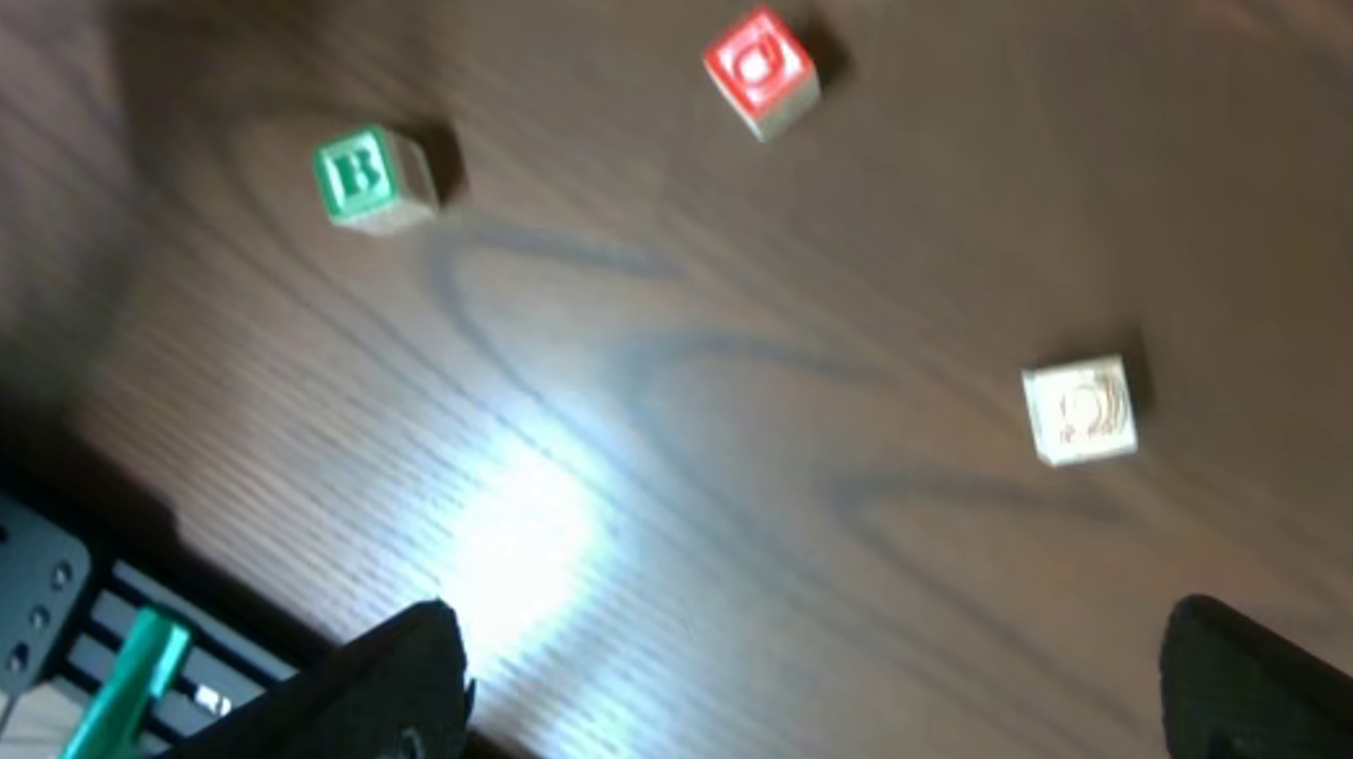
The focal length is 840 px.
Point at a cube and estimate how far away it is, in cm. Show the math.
Location: (760, 66)
Edge pixels: (732, 31), (797, 115)
Size in the image = sqrt((797 - 732)^2 + (115 - 31)^2) = 106 px
Actual size: about 3.7 cm
Depth = focal length * actual size / size in the image = 840 * 3.7 / 106 = 29.3 cm
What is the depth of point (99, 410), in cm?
35.6
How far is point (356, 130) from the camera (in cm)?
34.6
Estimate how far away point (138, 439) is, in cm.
35.4
